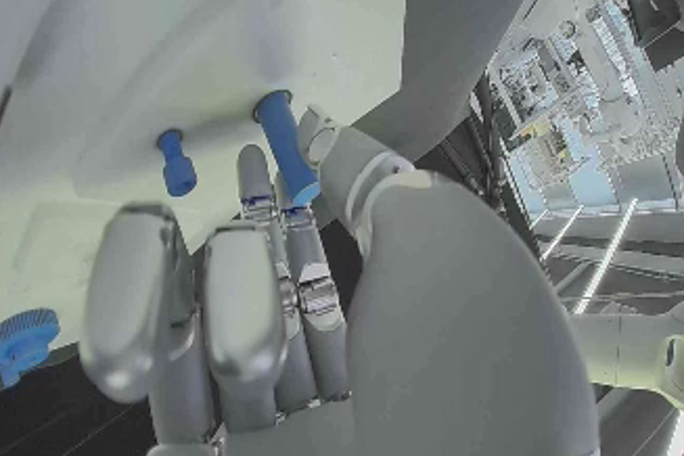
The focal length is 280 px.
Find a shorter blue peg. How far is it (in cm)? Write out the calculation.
Position in the image: (176, 160)
Endpoints: (171, 129), (183, 195)
Apparent span = sqrt((183 - 171)^2 + (195 - 129)^2) = 67 px
Real span: about 2.4 cm
Distance = focal length * real span / apparent span = 280 * 2.4 / 67 = 10.0 cm
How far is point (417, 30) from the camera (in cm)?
16.8
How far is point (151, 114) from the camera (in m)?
0.086
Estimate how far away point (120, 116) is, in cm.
7.5
